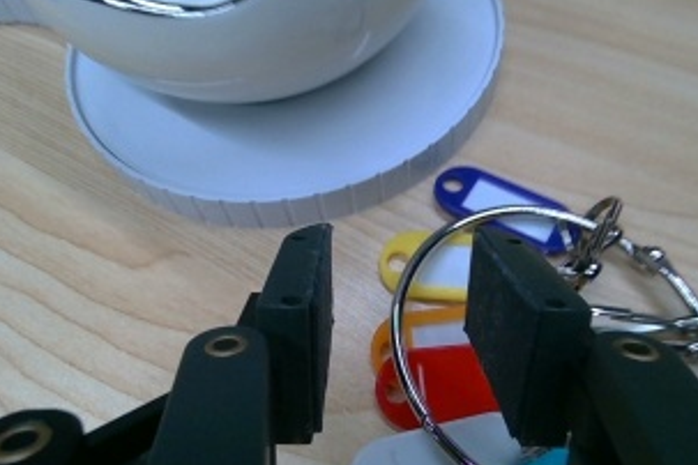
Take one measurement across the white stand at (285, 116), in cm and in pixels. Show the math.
Real span ≈ 13.7 cm
Endpoints: (101, 152), (494, 76)
Apparent span = √((494 − 101)² + (152 − 76)²) = 400 px
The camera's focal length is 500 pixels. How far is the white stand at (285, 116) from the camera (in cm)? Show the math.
Depth = focal length × real span ÷ apparent span = 500 × 13.7 ÷ 400 = 17.1 cm
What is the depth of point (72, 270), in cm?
16.5
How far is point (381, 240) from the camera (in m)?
0.162
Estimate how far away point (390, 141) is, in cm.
16.3
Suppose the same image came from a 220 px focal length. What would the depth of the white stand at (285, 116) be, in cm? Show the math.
Depth = focal length × real span ÷ apparent span = 220 × 13.7 ÷ 400 = 7.5 cm
